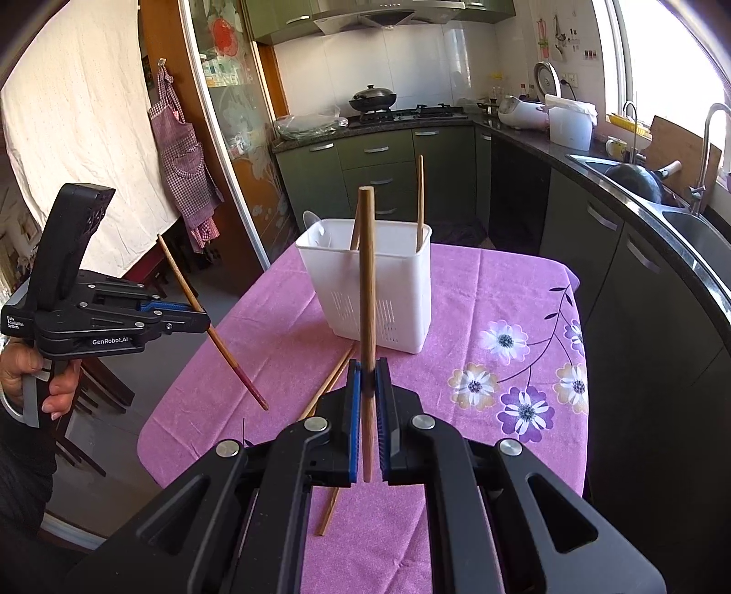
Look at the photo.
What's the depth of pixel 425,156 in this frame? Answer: The camera depth at pixel 425,156 is 158.8 centimeters.
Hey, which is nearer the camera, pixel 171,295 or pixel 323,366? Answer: In the comparison between pixel 171,295 and pixel 323,366, the closer to the camera is pixel 323,366.
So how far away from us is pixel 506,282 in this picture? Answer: The camera sees pixel 506,282 at a depth of 42.8 centimeters.
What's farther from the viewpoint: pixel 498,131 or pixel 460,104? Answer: For pixel 498,131 versus pixel 460,104, the deeper object is pixel 460,104.
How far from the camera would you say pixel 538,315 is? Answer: From the lens, pixel 538,315 is about 36.5 centimeters away.
